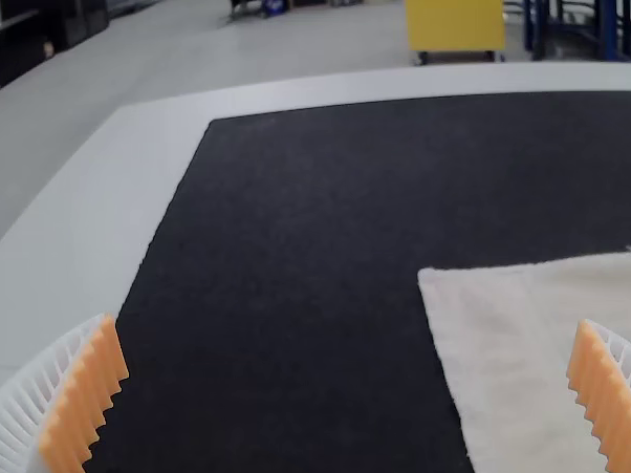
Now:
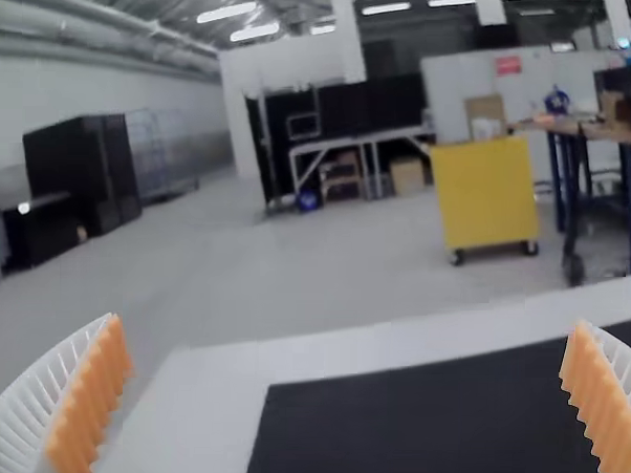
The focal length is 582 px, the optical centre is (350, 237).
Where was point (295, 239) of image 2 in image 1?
[258, 40]
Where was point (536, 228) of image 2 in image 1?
[503, 41]
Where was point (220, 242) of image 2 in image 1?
[184, 45]
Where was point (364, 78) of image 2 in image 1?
out of view
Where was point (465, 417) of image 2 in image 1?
[415, 144]
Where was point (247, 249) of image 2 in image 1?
[211, 49]
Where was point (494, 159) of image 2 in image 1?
out of view
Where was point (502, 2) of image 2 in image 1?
out of view
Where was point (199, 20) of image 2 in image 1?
out of view
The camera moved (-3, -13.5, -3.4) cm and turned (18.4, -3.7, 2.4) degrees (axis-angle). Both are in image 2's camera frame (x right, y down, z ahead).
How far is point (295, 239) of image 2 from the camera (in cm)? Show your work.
Same point in image 1: (258, 40)
Lens distortion: too large to triangulate
Depth by eye ≈ 583.1 cm
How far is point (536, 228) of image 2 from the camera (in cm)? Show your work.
Same point in image 1: (503, 41)
Lens distortion: too large to triangulate
Depth by eye ≈ 400.3 cm
